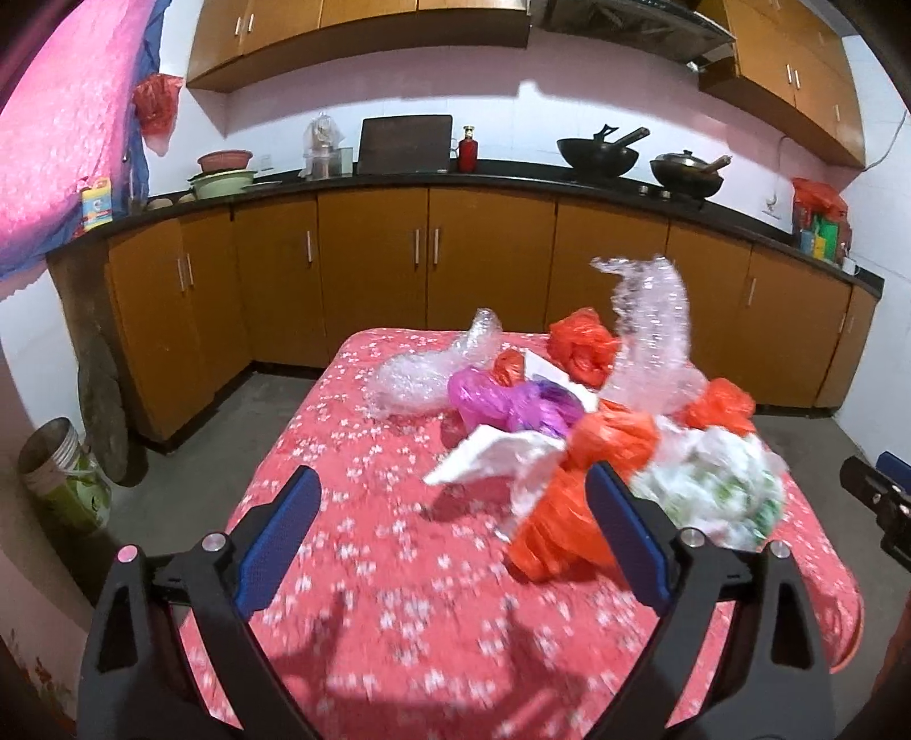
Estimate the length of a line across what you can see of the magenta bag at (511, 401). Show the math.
Real span ≈ 11.2 cm
Edge pixels: (449, 398), (582, 406)
Span in the image = √((582 − 449)² + (406 − 398)²) = 133 px
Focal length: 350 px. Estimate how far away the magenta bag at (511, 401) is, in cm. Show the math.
Depth = focal length × real span / span in the image = 350 × 11.2 / 133 = 29.5 cm
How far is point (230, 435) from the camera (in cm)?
102.0
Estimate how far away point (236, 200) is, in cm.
99.8
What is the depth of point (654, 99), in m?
1.073
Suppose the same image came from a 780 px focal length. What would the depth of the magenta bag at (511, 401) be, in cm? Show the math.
Depth = focal length × real span / span in the image = 780 × 11.2 / 133 = 65.7 cm
